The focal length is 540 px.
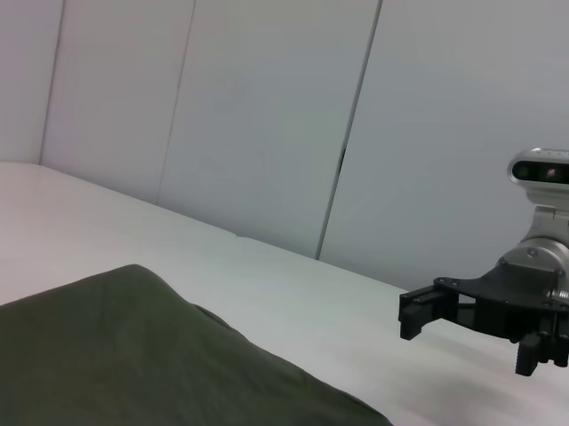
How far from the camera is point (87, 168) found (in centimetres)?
115.1

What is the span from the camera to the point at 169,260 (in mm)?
712

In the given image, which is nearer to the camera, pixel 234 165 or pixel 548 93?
pixel 548 93

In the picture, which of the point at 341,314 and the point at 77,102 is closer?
the point at 341,314

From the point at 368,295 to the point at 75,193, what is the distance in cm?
57.3

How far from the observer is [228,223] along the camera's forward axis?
3.367 feet

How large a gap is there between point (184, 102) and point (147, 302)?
0.780 meters

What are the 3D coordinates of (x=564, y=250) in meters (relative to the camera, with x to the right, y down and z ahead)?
(0.201, 0.024, 0.385)

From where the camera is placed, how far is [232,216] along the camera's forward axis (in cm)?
102.2

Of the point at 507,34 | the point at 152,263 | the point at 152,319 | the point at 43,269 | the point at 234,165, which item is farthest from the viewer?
the point at 234,165

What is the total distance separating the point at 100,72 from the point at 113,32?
8.4 cm

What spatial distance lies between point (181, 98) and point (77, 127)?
0.260m

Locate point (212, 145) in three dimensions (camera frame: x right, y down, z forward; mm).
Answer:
(-126, -135, 1034)

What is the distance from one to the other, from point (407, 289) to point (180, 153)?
1.645 feet

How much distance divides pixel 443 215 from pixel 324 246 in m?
0.206

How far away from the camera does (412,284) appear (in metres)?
0.888

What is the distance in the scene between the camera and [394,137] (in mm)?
889

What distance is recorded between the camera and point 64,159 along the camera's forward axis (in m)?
1.173

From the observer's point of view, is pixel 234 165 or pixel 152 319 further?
pixel 234 165

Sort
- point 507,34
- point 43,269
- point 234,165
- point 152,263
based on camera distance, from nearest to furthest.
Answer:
point 43,269, point 152,263, point 507,34, point 234,165

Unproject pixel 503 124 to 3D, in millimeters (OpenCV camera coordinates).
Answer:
(339, -139, 823)

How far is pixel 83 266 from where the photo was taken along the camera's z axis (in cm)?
60.5

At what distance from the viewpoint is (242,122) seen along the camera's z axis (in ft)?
3.298
